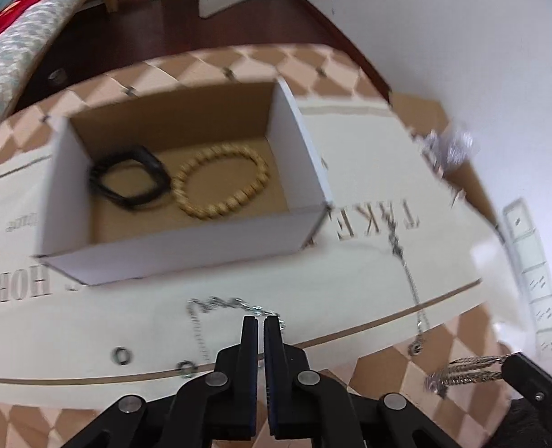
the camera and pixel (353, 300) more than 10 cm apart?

yep

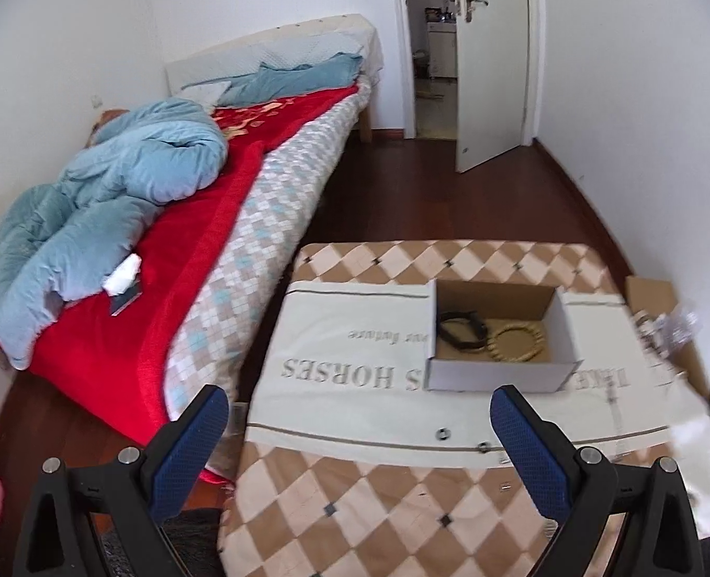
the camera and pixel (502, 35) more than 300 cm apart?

nope

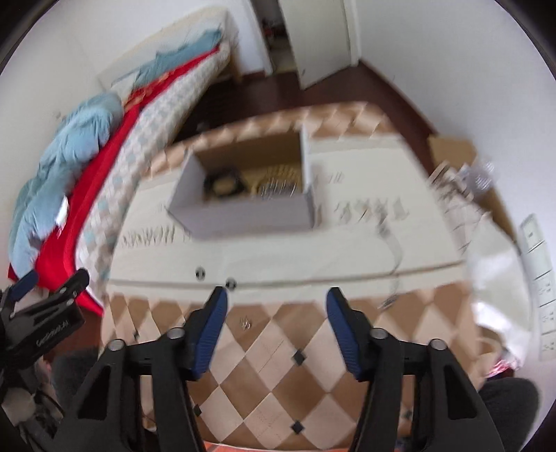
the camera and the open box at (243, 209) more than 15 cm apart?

yep

